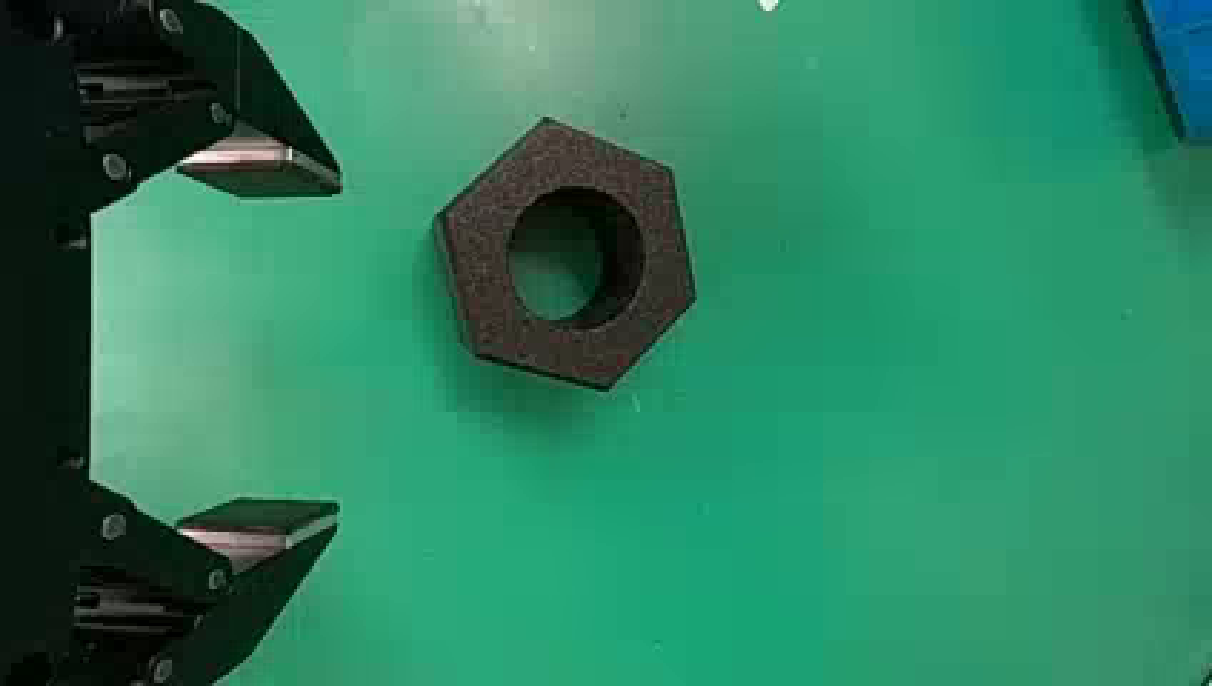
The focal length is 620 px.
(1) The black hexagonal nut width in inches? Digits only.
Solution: 3.8
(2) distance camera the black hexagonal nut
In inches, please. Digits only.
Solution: 8.7
